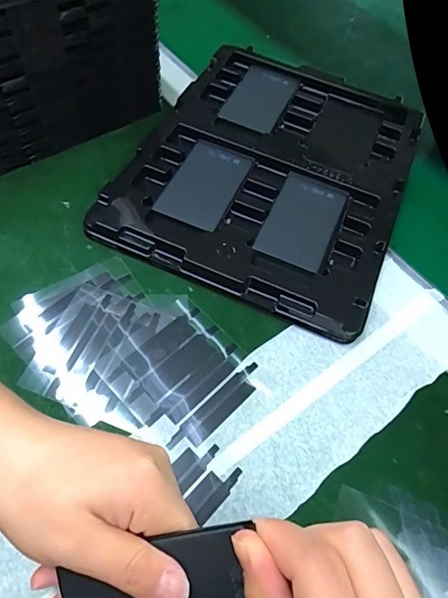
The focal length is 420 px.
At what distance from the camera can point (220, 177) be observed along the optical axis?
35.6 centimetres

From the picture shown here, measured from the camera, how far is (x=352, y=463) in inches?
10.28

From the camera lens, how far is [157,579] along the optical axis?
171mm

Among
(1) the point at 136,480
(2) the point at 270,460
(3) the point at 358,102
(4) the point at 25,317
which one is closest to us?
(1) the point at 136,480

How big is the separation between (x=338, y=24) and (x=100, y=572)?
611 mm

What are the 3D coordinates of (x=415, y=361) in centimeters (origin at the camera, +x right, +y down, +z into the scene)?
(13.5, 4.4, 30.1)

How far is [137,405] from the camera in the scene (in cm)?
26.6

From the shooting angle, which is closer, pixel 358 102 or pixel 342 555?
pixel 342 555

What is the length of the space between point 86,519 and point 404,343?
0.778ft

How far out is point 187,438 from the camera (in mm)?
260

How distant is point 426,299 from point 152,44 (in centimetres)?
30.3

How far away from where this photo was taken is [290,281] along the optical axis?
0.994ft

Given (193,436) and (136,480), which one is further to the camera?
(193,436)

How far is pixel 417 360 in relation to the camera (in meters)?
0.301

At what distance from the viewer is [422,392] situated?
28.9 cm

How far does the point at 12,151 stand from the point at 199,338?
0.222 metres

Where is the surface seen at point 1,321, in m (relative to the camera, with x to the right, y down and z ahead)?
(-0.150, 0.015, 0.286)

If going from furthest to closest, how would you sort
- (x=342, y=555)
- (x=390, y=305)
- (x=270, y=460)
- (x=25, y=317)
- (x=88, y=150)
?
(x=88, y=150) > (x=390, y=305) > (x=25, y=317) > (x=270, y=460) > (x=342, y=555)

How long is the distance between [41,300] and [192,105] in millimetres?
226

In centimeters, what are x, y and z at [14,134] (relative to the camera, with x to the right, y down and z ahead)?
(-16.7, -13.1, 33.8)

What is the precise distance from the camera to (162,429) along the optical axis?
26.1cm

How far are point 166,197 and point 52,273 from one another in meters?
0.105

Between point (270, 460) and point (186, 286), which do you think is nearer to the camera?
point (270, 460)
